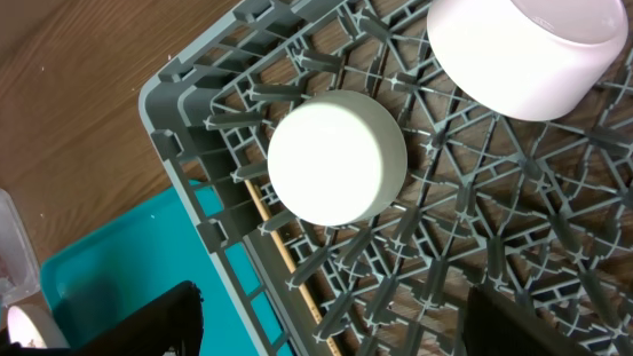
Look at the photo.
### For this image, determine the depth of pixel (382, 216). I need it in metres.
0.366 m, roughly.

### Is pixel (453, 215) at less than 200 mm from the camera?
no

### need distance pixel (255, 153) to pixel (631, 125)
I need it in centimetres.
About 34.2 cm apart.

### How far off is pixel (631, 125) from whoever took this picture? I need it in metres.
About 0.268 m.

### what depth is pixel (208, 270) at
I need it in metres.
0.483 m.

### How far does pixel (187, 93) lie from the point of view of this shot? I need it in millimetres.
Close to 375 mm.

